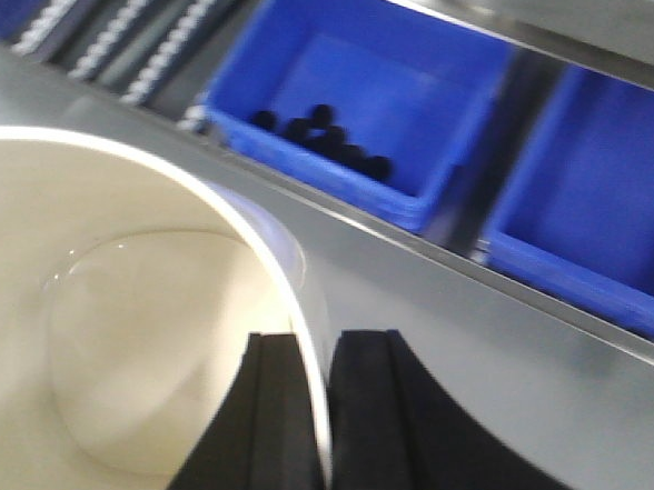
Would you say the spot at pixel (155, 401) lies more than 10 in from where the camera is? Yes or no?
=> no
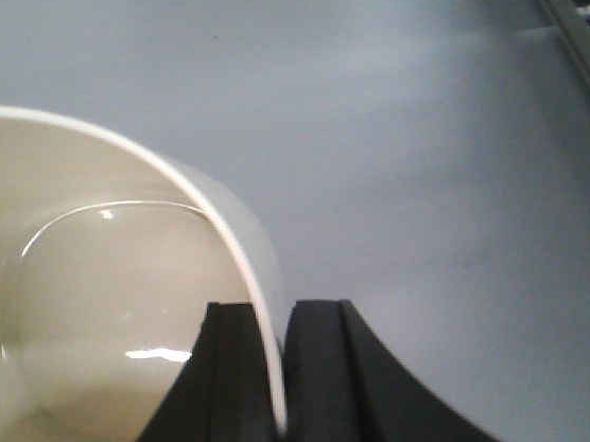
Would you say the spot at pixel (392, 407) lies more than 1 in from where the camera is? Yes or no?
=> yes
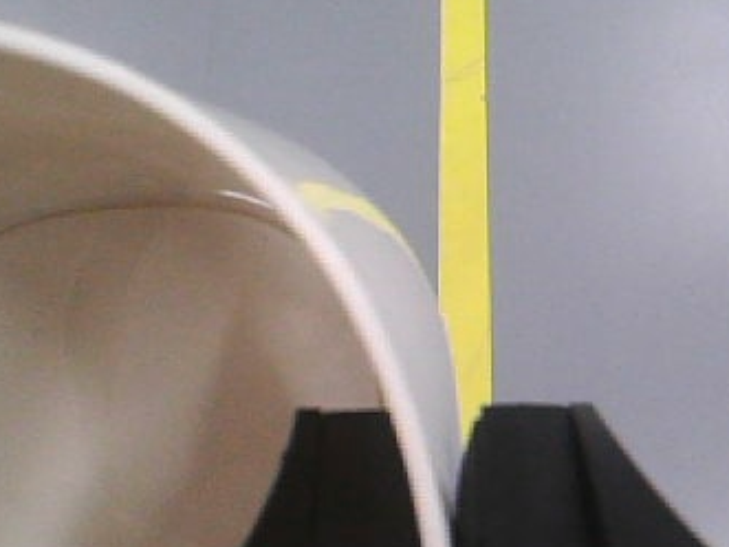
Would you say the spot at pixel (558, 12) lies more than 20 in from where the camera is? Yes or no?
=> yes
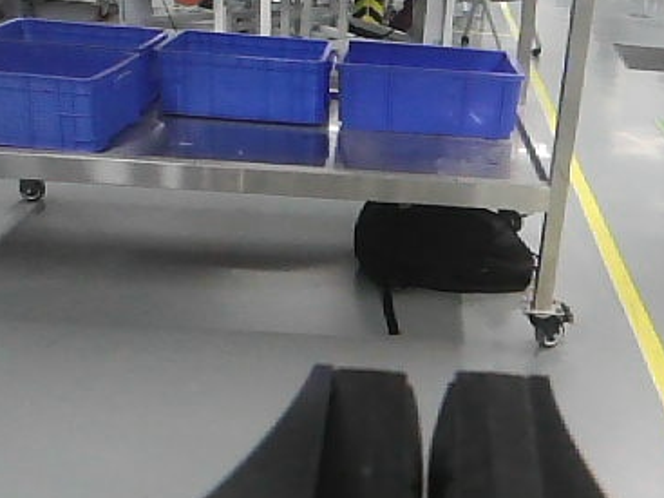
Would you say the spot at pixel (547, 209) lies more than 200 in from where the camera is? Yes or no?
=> no
